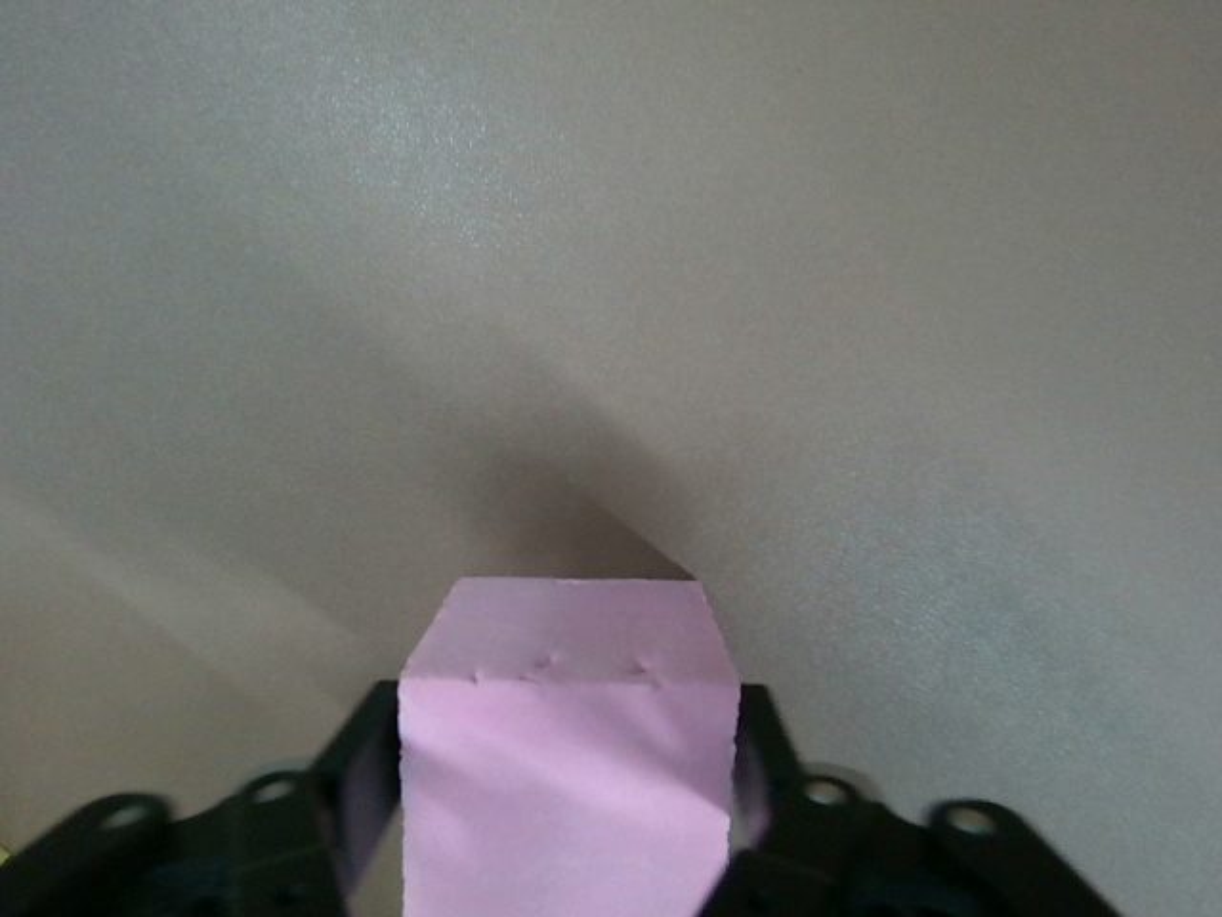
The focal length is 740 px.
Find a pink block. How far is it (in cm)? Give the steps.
Pixel: (569, 705)
Endpoints: (403, 747), (732, 747)
Apparent span = 732 − 403 = 329 px
Actual span ≈ 5.9 cm
Distance from the camera = focal length × actual span ÷ apparent span = 740 × 5.9 ÷ 329 = 13.3 cm
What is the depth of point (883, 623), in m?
0.19
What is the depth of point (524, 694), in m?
0.13
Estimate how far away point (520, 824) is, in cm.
13.6
